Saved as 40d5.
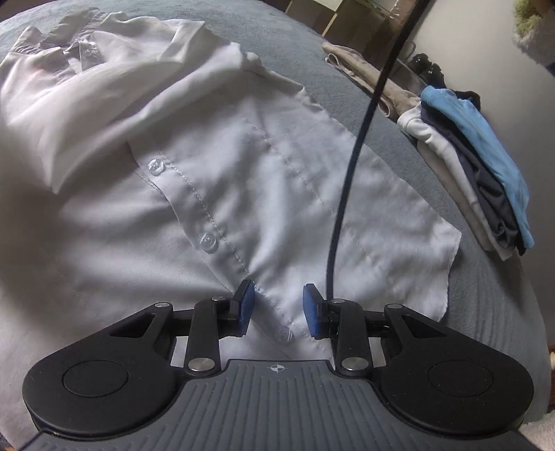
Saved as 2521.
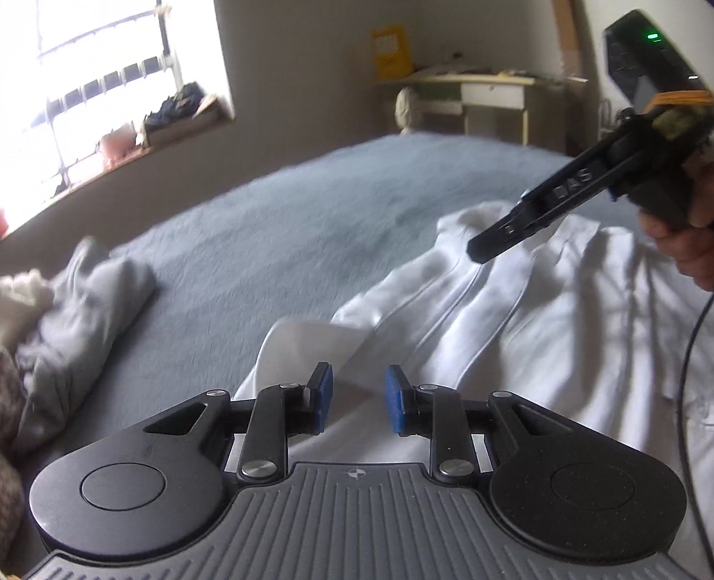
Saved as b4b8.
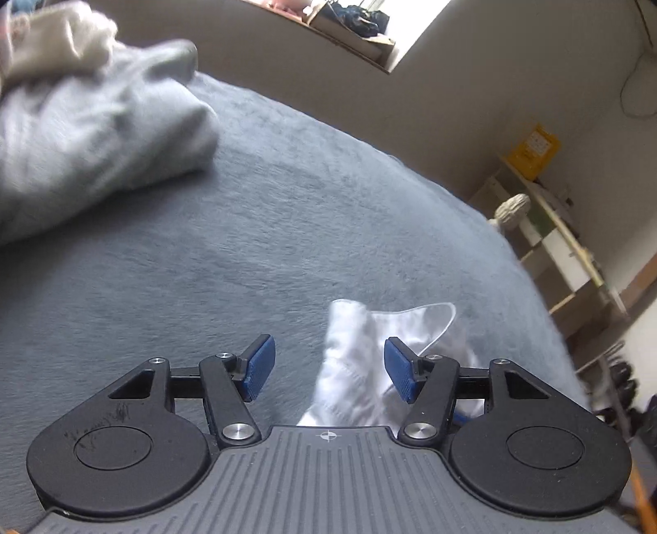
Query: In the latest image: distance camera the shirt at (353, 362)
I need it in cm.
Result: The shirt at (353, 362) sits about 16.8 cm away.
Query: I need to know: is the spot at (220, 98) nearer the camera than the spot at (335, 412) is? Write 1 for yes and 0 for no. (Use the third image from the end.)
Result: 0
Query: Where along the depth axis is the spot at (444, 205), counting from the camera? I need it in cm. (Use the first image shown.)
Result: Roughly 31.6 cm.
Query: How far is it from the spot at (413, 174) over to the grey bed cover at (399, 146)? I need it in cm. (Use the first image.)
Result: It's about 5.8 cm.
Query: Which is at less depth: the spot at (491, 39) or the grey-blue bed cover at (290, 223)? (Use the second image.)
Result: The grey-blue bed cover at (290, 223), it seems.
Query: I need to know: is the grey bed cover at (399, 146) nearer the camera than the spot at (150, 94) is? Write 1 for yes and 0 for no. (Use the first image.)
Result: 0
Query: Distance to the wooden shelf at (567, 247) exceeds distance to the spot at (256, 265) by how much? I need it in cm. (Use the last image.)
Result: By about 75.3 cm.
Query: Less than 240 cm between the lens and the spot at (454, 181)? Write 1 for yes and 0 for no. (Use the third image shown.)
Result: 1
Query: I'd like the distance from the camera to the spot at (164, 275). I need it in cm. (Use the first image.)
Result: The depth is 12.9 cm.
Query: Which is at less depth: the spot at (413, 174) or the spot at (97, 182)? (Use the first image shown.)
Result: I'd say the spot at (97, 182).
